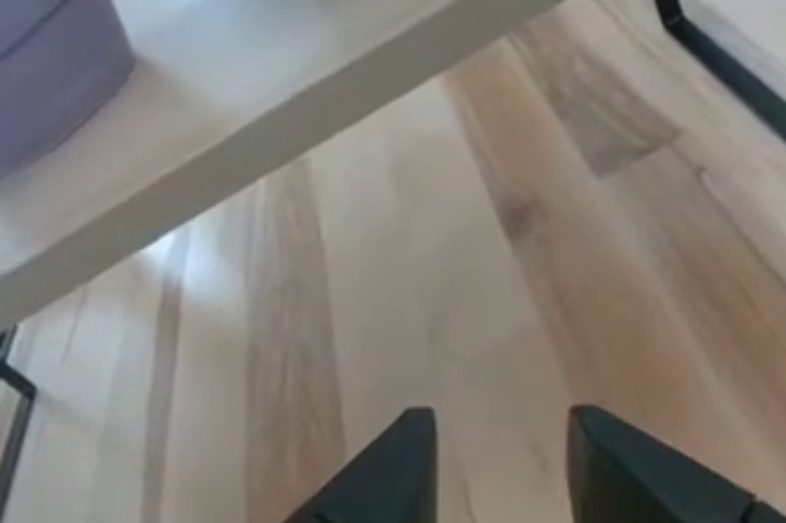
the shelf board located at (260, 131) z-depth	162 mm.
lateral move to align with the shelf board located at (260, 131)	Left by 46 mm.
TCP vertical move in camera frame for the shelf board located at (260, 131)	Up.
